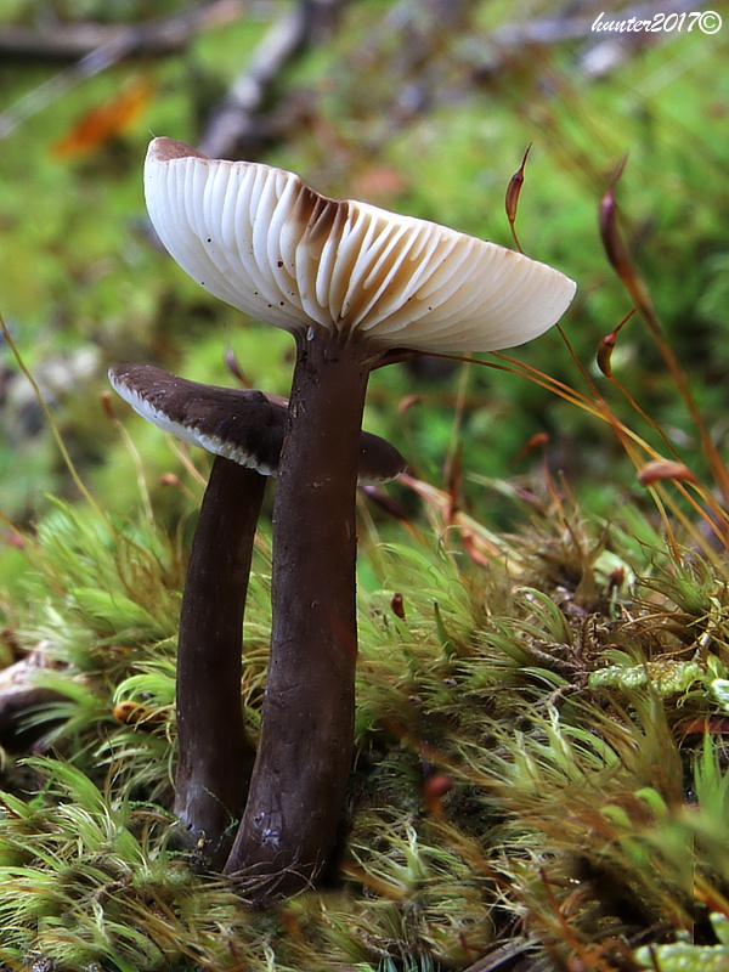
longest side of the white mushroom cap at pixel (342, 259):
3.2 cm.
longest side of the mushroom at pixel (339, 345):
5.6 cm.
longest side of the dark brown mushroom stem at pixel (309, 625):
4.6 cm.
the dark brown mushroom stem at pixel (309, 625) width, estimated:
0.6 cm.
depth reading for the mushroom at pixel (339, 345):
10.7 cm.
